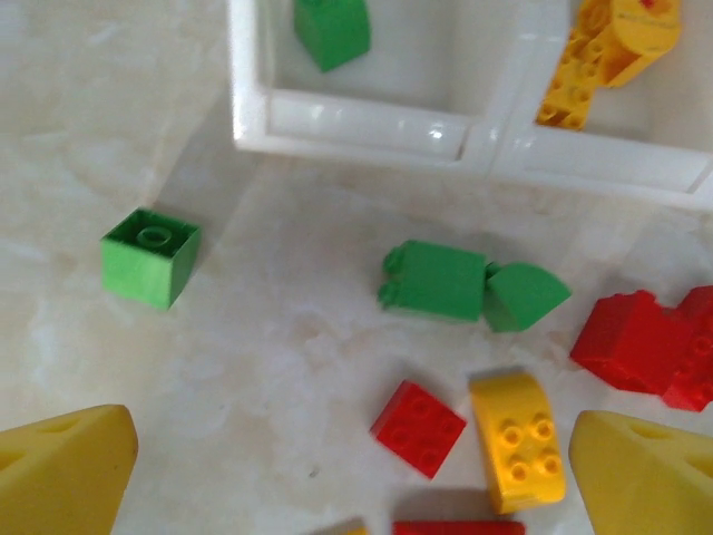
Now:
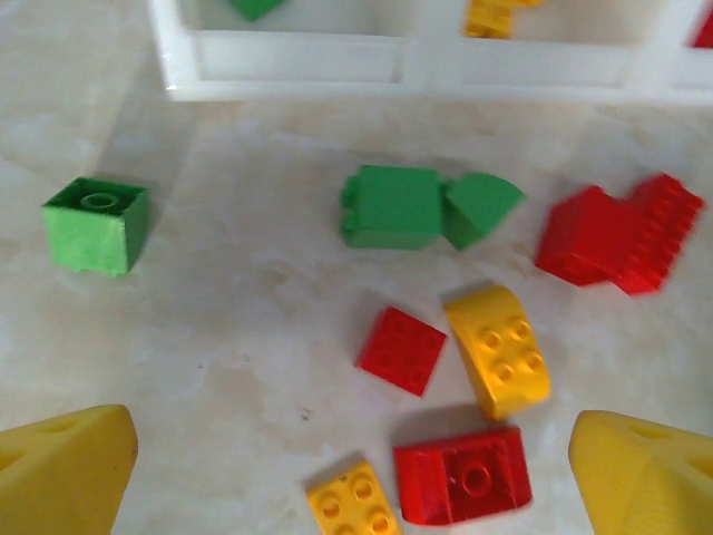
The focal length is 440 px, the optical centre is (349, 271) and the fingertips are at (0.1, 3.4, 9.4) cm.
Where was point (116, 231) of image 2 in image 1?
[164, 269]
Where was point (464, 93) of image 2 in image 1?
[525, 178]
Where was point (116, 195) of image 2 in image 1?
[170, 231]
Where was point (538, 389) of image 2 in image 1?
[551, 491]
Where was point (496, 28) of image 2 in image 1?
[572, 110]
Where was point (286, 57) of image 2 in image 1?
[354, 123]
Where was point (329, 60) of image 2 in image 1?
[394, 131]
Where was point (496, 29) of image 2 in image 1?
[571, 111]
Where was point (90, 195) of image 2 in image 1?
[147, 229]
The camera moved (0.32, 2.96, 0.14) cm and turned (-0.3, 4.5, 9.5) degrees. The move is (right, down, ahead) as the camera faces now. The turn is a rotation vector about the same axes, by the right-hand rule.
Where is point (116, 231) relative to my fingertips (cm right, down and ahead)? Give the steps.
In image 1: (164, 269)
Lens distortion: small
With the camera's turn undone = (164, 269) rotated by (0.3, -4.5, -9.5) degrees = (124, 301)
Parallax in y = 301 - 231 = 70 px
Pixels from centre = 301 - 271 = 30 px
Depth = (focal length × move down - pixels from centre × move ahead) / parallax = (440 × 2.96 - 30 × 0.14) / 70 = (1302.4 - 4.2) / 70 = 1298.2 / 70 = 18.5 cm
Right of the camera = (x - centre x) × depth / focal length = (116 - 349) × 18.5 / 440 = -9.8 cm
Down from the camera = (y - centre y) × depth / focal length = (231 - 271) × 18.5 / 440 = -1.7 cm
From the fingertips = (right, down, depth) - fingertips = (-9.8, -1.7, 18.5) - (0.1, 3.4, 9.4) = (-9.9, -5.1, 9.1) cm
Would the fingertips close on that exact spot? no
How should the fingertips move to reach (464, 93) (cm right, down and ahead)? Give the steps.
In image 1: (525, 178)
Lens distortion: small
With the camera's turn undone = (525, 178) rotated by (0.3, -4.5, -9.5) degrees = (469, 154)
Parallax in y = 154 - 93 = 61 px
Pixels from centre = 154 - 271 = -117 px
Depth = (focal length × move down - pixels from centre × move ahead) / parallax = (440 × 2.96 - (-117) × 0.14) / 61 = (1302.4 - (-16.38)) / 61 = 1318.78 / 61 = 21.6 cm
Right of the camera = (x - centre x) × depth / focal length = (464 - 349) × 21.6 / 440 = 5.6 cm
Down from the camera = (y - centre y) × depth / focal length = (93 - 271) × 21.6 / 440 = -8.7 cm
From the fingertips = (right, down, depth) - fingertips = (5.6, -8.7, 21.6) - (0.1, 3.4, 9.4) = (5.5, -12.1, 12.2) cm
Would the fingertips close on that exact spot? no
